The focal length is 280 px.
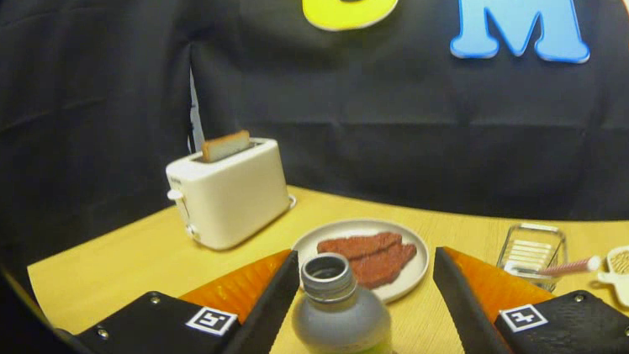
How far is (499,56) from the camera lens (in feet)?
1.254

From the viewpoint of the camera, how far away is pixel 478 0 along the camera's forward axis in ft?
1.176

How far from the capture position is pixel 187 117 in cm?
89.4

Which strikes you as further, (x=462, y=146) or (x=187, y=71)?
(x=187, y=71)

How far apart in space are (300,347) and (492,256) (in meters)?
0.280

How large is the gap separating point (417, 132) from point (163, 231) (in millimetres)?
597

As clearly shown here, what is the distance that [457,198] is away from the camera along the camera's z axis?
1.727 ft

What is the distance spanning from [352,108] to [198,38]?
0.661 m

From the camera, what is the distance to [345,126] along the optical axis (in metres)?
0.601

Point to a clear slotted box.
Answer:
[532,248]

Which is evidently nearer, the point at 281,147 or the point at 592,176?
the point at 592,176

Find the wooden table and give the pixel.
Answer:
(102, 266)

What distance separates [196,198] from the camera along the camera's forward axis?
0.413m

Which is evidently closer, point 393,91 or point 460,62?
point 460,62

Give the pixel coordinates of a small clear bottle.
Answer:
(342,321)

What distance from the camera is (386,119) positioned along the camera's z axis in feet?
1.790

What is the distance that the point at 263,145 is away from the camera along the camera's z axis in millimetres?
477

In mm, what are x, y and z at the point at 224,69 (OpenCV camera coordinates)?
(-291, -361, 754)

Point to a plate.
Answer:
(409,280)

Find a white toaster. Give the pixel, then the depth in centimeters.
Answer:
(229, 192), 43.1 centimeters

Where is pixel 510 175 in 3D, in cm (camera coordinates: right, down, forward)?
(38.2, 0.7, 44.7)

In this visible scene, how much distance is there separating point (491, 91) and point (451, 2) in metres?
0.226
